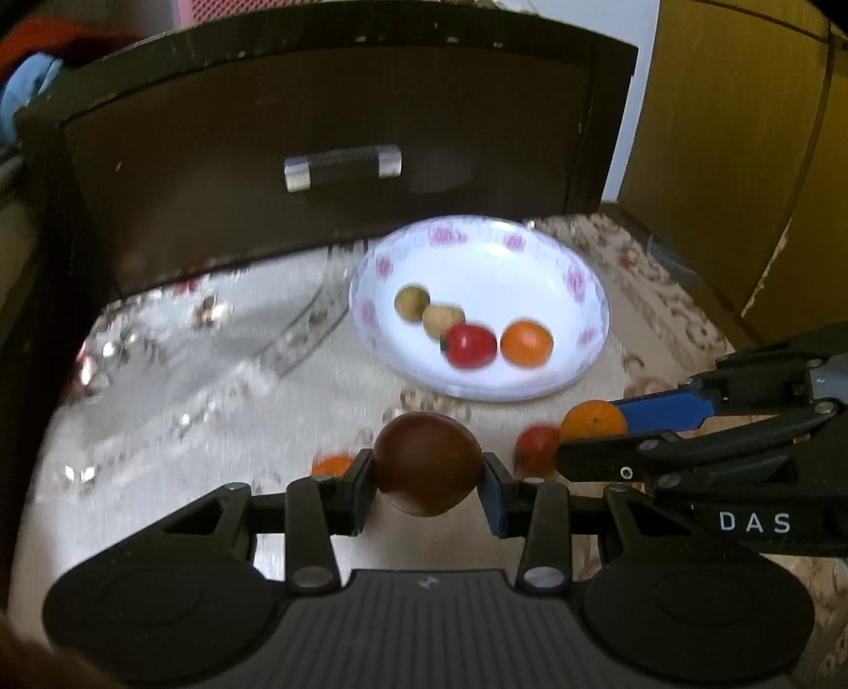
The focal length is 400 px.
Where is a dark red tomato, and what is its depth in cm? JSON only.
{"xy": [466, 345], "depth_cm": 23.5}
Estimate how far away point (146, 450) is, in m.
0.203
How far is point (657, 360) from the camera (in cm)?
26.8
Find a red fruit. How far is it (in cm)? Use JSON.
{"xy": [537, 445], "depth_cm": 20.2}
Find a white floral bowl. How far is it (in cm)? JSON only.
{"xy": [504, 271], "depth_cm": 31.0}
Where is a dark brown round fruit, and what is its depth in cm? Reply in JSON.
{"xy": [428, 460], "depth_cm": 12.7}
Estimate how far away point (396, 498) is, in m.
0.131
